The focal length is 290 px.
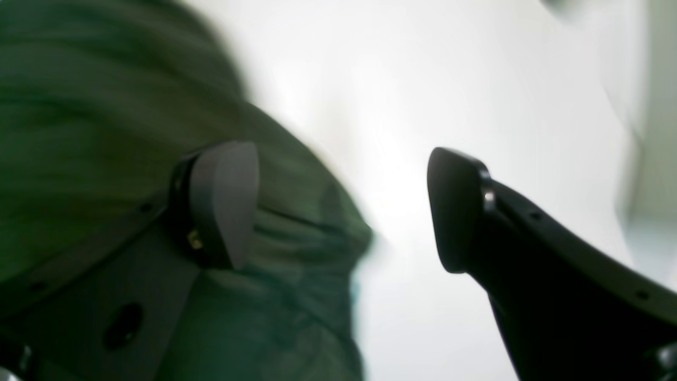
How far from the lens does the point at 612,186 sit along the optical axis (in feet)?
1.05

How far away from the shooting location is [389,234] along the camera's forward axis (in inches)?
9.23

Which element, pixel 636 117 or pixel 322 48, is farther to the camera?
pixel 636 117

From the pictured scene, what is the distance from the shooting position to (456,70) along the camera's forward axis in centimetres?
24.6

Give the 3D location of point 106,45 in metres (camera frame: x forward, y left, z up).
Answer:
(0.140, 0.113, 0.071)

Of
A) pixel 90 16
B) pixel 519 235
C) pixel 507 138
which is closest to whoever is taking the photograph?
pixel 519 235

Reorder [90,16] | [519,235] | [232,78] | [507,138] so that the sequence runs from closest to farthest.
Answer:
[519,235] → [90,16] → [232,78] → [507,138]

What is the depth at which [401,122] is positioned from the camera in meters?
0.23

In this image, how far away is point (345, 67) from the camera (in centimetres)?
21.3

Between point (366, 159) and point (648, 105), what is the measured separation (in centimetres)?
36.8

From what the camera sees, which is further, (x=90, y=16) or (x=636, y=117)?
(x=636, y=117)

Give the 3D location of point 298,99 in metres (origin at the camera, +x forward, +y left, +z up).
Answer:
(0.204, 0.029, 0.064)

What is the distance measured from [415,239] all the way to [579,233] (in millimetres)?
203

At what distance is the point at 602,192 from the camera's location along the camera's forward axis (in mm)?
315

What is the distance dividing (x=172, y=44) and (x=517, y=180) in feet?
0.96

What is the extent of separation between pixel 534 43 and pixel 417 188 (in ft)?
0.61

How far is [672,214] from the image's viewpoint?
0.36m

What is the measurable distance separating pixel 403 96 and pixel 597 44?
0.24 m

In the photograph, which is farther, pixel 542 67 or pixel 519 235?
pixel 542 67

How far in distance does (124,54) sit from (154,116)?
0.106 feet

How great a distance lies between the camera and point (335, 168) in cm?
21.6

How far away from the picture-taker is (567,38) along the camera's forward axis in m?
0.29

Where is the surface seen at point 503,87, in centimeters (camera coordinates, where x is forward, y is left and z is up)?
(26.3, -15.0, 9.5)
